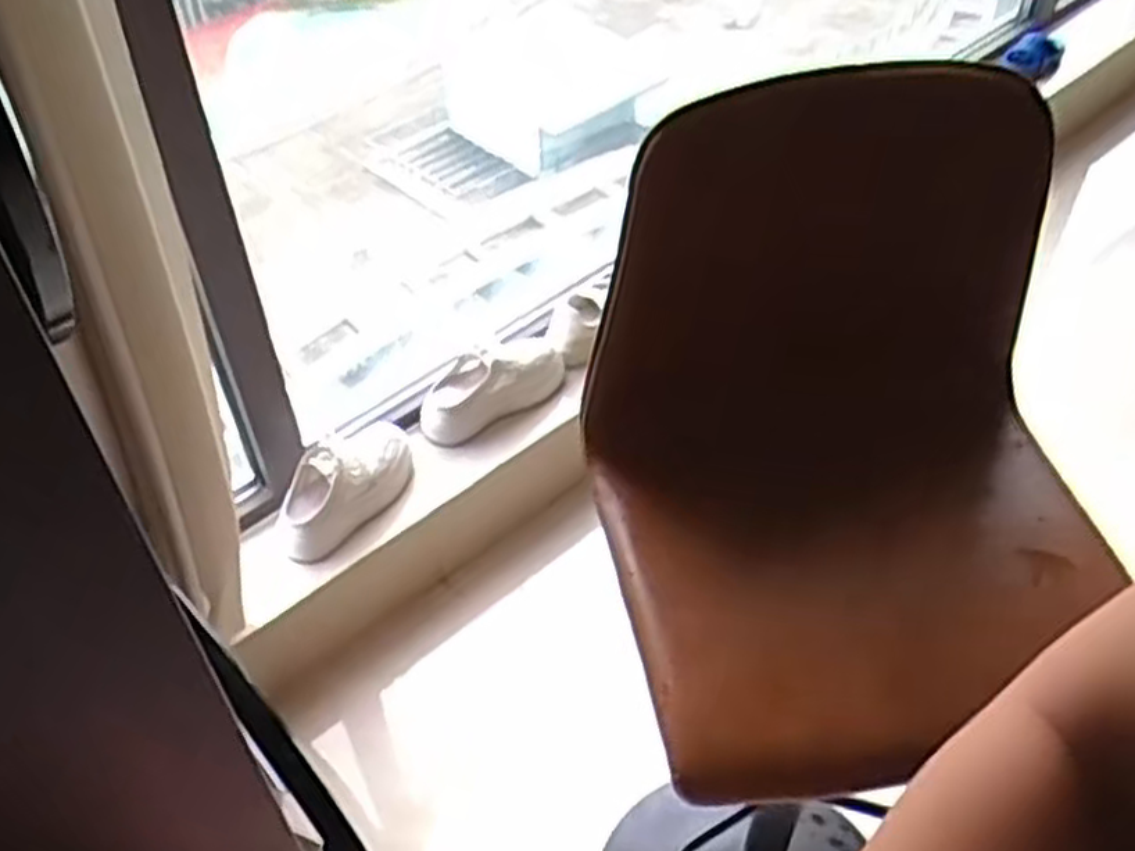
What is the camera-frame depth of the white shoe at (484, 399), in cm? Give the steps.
Edges: (419, 430), (562, 355)
Physical span across the line of sight ≈ 27.3 cm
Span in the image = √((562 − 419)² + (430 − 355)²) = 161 px
Focal length ≈ 1040 px
Depth = focal length × physical span / span in the image = 1040 × 27.3 / 161 = 176.3 cm
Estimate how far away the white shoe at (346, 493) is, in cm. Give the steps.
Edges: (286, 543), (409, 441)
Physical span across the line of sight ≈ 24.6 cm
Span in the image = √((409 − 286)² + (543 − 441)²) = 160 px
Depth = focal length × physical span / span in the image = 1040 × 24.6 / 160 = 159.9 cm
